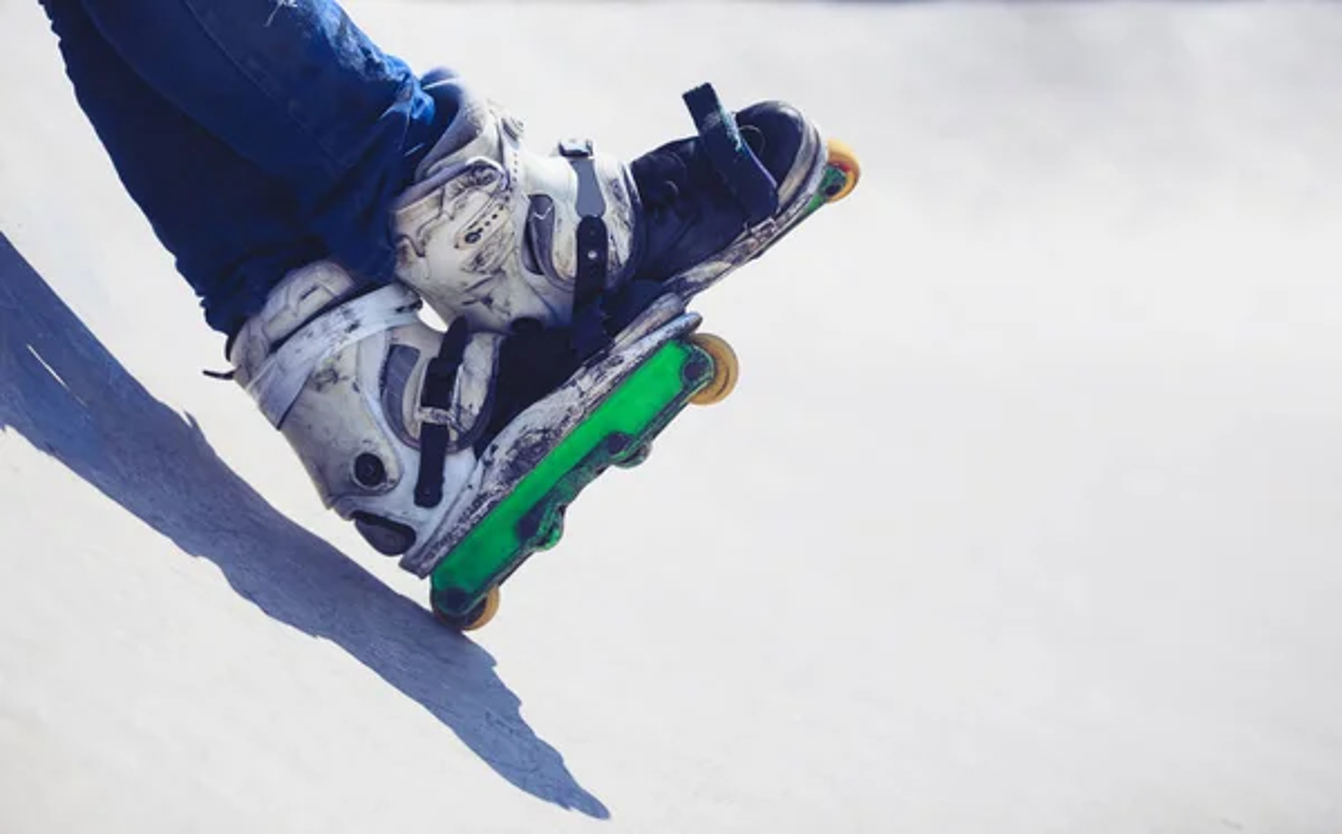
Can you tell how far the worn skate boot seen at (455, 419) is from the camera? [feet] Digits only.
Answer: 5.2
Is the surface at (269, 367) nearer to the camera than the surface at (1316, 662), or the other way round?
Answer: surface at (269, 367)
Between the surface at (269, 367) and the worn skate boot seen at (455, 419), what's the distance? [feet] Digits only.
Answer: 0.5
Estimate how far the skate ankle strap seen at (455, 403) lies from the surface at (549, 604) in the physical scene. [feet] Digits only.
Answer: 0.7
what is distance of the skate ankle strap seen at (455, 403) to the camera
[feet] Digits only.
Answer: 5.2
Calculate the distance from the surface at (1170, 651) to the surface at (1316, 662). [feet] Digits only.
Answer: 0.5
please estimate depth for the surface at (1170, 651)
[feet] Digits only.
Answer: 6.1
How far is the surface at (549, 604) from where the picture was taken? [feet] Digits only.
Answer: 5.6
